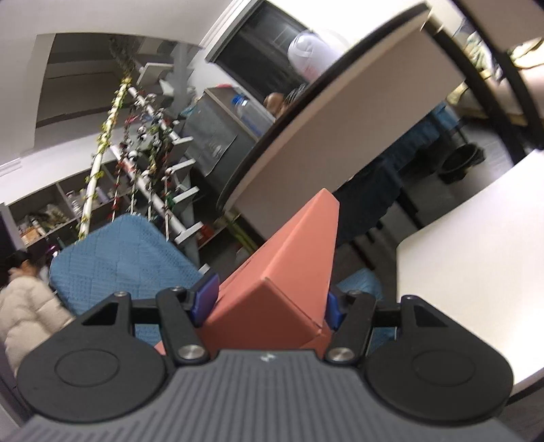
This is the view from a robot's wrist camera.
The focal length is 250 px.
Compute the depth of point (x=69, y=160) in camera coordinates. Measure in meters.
about 1.82m
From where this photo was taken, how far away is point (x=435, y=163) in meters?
about 1.56m
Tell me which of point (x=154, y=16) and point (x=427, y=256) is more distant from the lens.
point (x=154, y=16)
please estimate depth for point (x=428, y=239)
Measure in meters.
about 0.38m
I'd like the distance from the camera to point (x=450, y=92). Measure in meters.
about 0.39m
